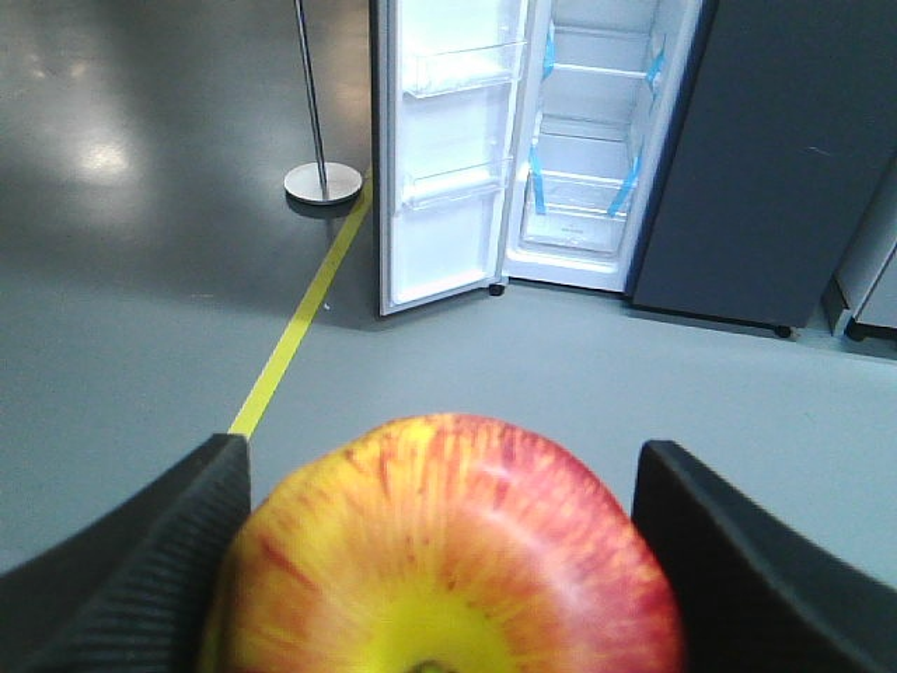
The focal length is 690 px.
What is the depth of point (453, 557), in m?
0.09
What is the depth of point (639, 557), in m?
0.10
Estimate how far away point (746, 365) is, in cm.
184.5
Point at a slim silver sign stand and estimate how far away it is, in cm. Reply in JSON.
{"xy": [323, 182], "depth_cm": 241.4}
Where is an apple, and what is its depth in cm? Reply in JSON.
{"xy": [446, 543], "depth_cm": 9.1}
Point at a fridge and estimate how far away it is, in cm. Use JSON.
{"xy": [524, 112], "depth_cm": 168.8}
